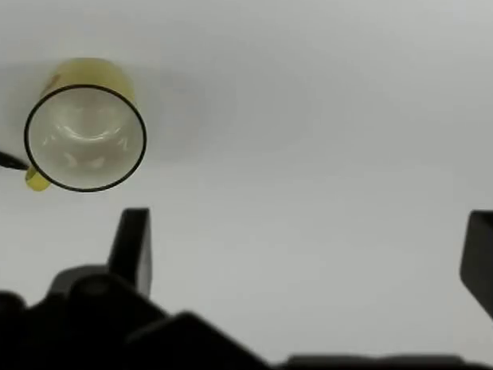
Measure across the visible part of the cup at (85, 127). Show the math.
Actual span ≈ 11.6 cm
Opposite edges: (85, 58), (85, 191)
Span in the image = 191 - 58 = 133 px
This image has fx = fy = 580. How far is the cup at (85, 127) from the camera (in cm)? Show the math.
Depth = focal length · actual span / span in the image = 580 · 11.6 / 133 = 50.6 cm
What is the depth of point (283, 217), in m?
0.643
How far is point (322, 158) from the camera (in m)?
0.614
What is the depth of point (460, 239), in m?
0.695
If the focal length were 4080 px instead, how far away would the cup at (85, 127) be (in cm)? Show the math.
Depth = focal length · actual span / span in the image = 4080 · 11.6 / 133 = 355.8 cm
